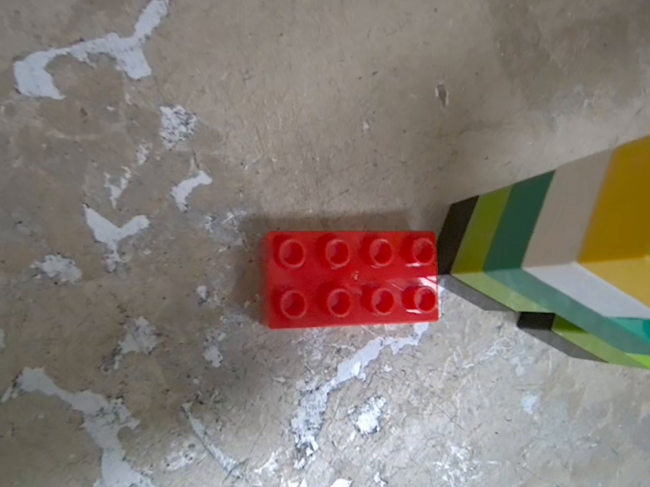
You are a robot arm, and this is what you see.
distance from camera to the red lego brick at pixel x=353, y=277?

Its depth is about 16.5 centimeters.

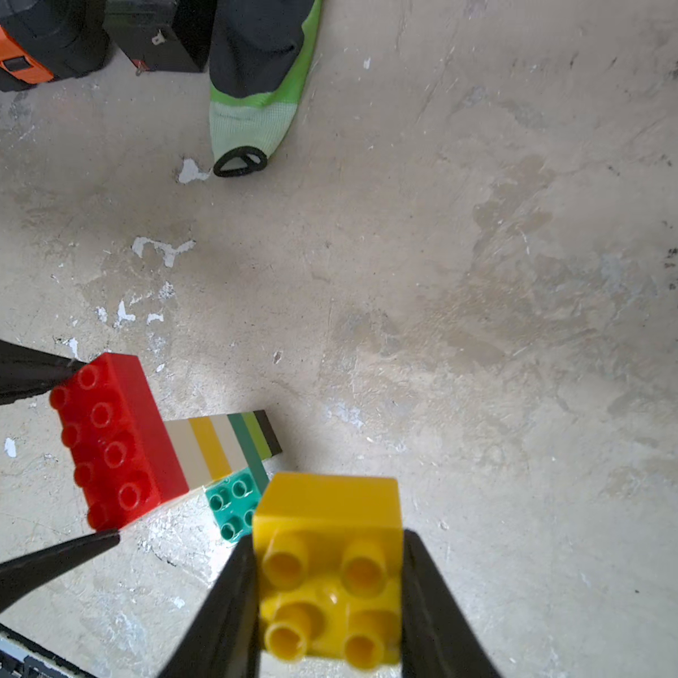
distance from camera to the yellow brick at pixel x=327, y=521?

Its depth is about 7.9 centimeters.

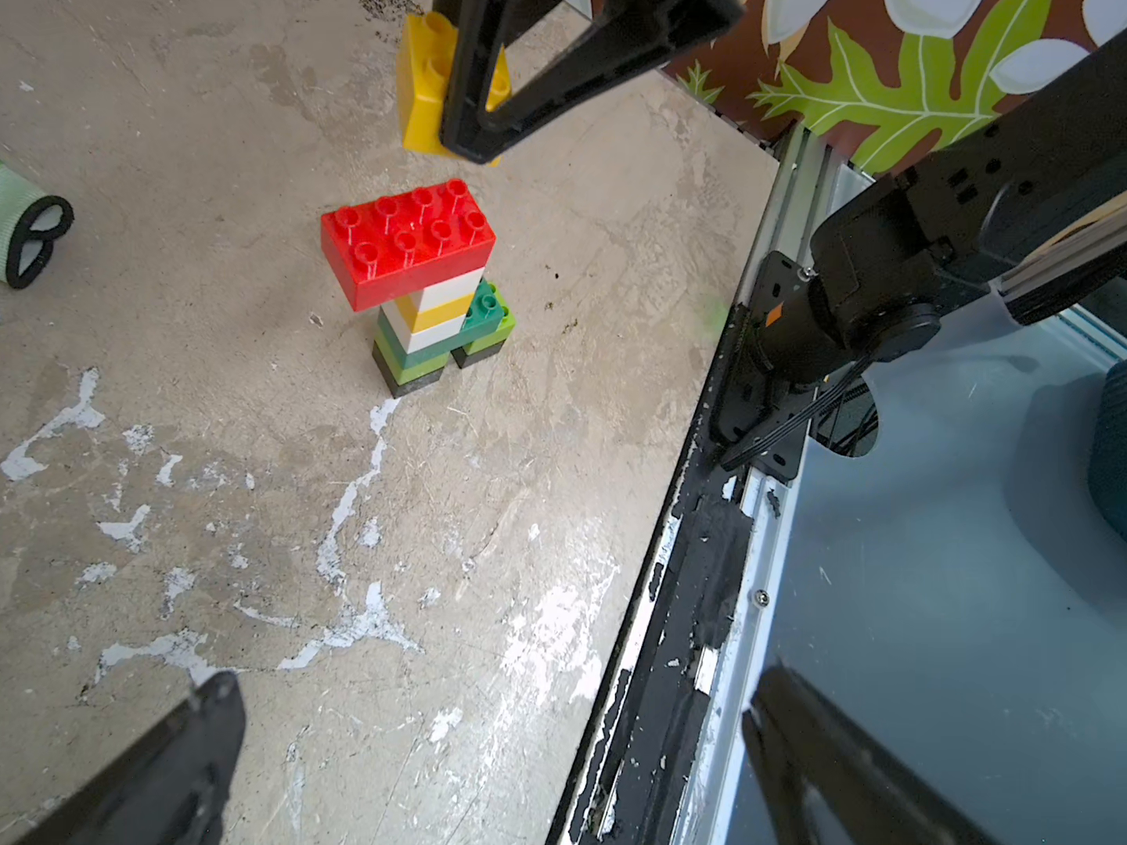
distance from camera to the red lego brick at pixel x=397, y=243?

Its depth is about 20.2 centimeters.

